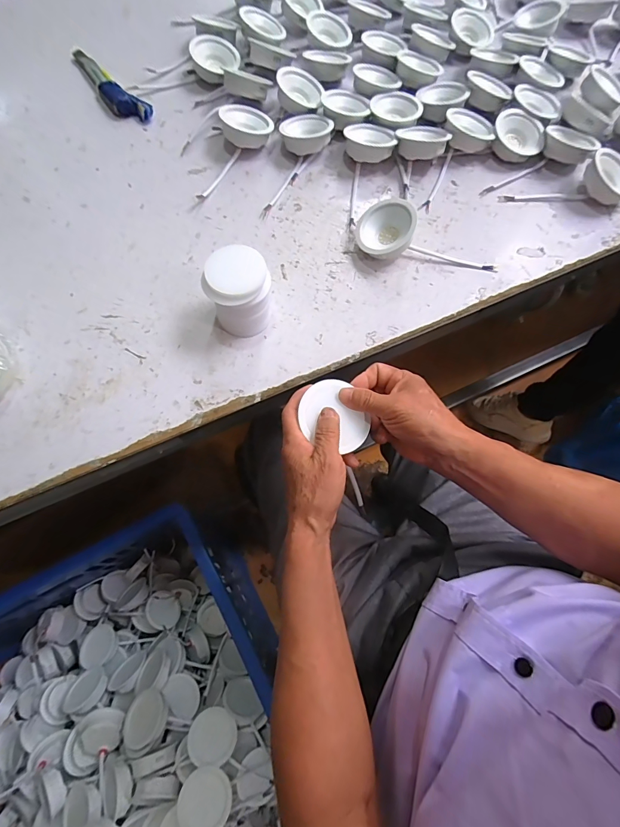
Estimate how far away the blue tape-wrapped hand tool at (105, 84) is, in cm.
54.9
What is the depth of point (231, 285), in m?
0.365
